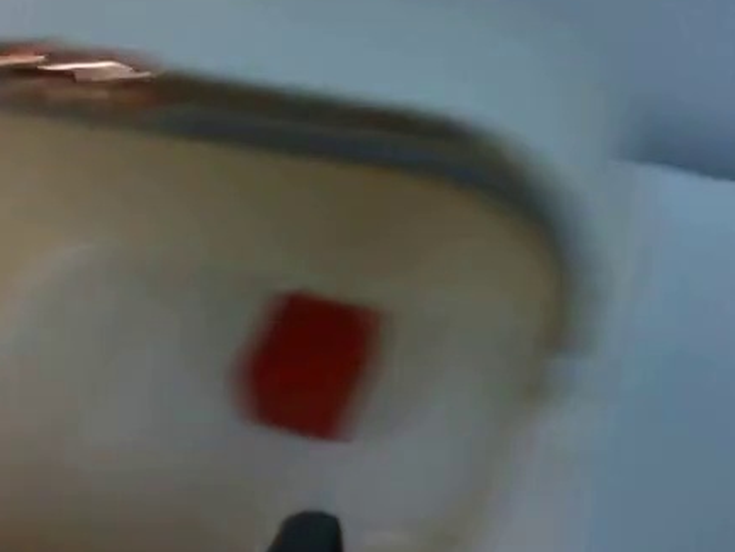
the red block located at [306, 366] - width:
0.052 m
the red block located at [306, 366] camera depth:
0.474 m
